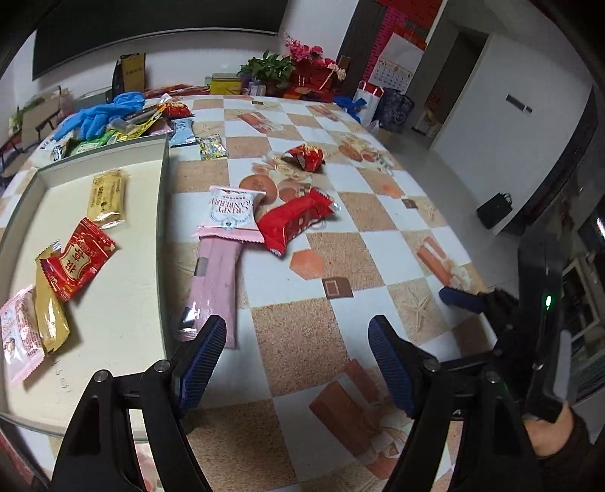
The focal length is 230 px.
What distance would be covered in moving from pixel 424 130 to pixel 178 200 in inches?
154.21

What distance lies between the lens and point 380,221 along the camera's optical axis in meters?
0.260

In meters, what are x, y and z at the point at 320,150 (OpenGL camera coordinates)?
(0.029, 0.138, -0.274)

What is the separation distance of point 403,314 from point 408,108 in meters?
1.704

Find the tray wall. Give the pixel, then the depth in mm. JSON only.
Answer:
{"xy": [158, 235], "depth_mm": 144}

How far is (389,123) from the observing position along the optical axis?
137.2 cm

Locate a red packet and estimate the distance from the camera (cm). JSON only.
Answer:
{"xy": [295, 221], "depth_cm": 19.7}

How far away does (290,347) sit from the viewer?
0.152 m

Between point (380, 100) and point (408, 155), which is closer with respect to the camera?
point (380, 100)

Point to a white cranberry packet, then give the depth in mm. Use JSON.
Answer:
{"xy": [231, 208], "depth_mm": 186}

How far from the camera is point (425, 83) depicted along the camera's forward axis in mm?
2230

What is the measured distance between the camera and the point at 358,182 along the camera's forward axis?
0.298 metres

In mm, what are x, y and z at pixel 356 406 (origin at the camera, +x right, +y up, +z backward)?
(41, -103, -135)

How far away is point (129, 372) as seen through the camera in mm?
107

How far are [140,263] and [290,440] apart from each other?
0.166m

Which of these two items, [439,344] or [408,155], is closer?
[439,344]

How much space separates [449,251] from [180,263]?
311 mm

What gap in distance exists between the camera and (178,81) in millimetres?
1028

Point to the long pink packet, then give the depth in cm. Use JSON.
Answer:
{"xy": [217, 288], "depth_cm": 14.9}

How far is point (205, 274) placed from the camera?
15.2 centimetres

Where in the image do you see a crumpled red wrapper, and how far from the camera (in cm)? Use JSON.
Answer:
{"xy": [306, 156], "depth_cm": 26.7}
